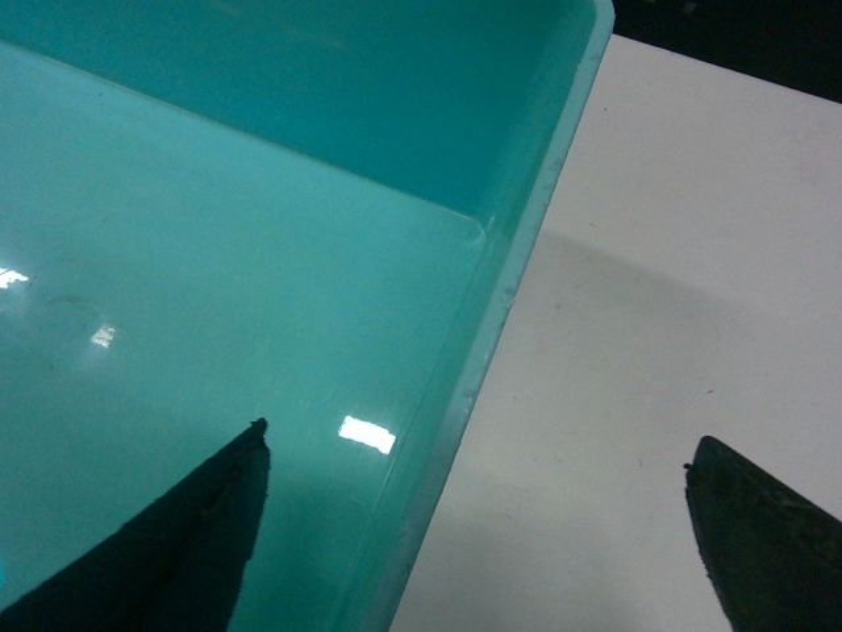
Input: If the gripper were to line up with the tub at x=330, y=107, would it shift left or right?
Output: left
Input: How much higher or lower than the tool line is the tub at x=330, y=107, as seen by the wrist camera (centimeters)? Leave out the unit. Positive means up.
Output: 4.4
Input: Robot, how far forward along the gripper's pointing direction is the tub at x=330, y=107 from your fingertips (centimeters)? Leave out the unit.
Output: 12.7
